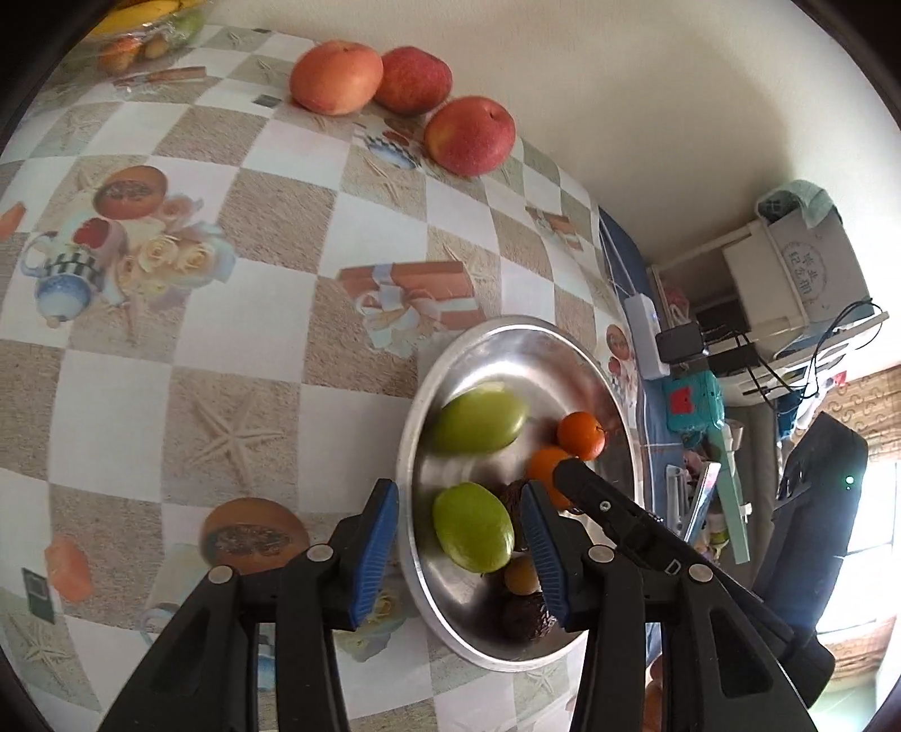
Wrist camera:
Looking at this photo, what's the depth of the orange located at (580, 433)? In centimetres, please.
23.8 centimetres
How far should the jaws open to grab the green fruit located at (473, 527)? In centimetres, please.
3.7 centimetres
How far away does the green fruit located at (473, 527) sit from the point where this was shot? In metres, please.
0.158 metres
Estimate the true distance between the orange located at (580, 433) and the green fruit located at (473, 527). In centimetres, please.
12.0 centimetres
